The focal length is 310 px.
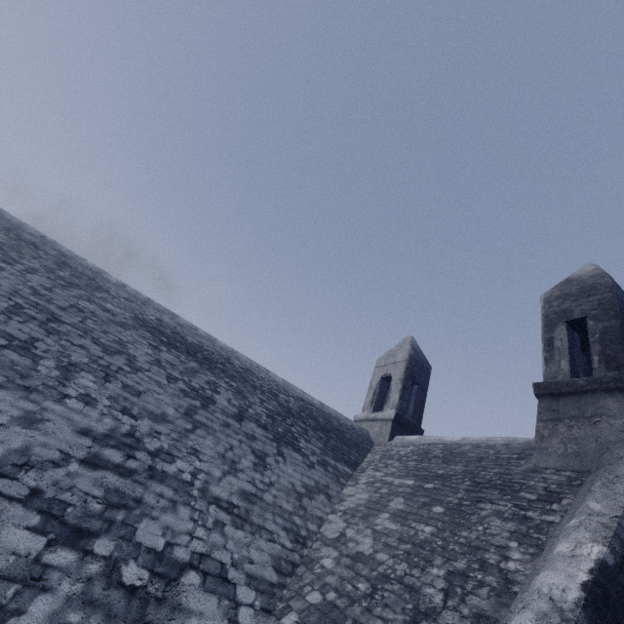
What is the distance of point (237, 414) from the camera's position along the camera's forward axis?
6.12 m

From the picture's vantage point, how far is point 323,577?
3857mm

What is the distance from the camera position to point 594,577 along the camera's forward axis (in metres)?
2.59

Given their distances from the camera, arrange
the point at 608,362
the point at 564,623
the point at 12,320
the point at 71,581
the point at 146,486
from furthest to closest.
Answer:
the point at 608,362, the point at 12,320, the point at 146,486, the point at 71,581, the point at 564,623

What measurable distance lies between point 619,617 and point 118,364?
21.2ft

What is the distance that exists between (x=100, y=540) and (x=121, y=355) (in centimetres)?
308

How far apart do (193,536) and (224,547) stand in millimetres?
422

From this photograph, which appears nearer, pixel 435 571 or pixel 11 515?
pixel 11 515

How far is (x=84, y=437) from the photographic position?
3.78m

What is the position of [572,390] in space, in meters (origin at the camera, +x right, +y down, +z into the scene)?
(4.39, 1.32, 5.25)

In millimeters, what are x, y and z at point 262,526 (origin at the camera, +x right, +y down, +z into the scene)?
(-690, 3015, 4375)

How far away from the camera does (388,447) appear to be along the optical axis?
27.9 feet

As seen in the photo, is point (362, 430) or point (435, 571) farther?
point (362, 430)

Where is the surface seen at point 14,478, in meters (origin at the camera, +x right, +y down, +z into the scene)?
(-2.88, 1.60, 3.01)

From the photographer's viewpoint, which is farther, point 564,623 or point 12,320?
point 12,320

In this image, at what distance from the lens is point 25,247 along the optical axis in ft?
21.1

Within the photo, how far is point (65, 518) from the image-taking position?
302 centimetres

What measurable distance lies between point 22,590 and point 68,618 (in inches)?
16.7

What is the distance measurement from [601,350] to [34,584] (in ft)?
26.0

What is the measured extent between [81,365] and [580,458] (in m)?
7.57

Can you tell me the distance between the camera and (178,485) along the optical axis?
160 inches

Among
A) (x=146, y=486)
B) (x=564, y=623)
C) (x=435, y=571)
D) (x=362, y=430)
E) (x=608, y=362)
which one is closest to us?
(x=564, y=623)

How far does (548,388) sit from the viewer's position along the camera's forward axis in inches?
220
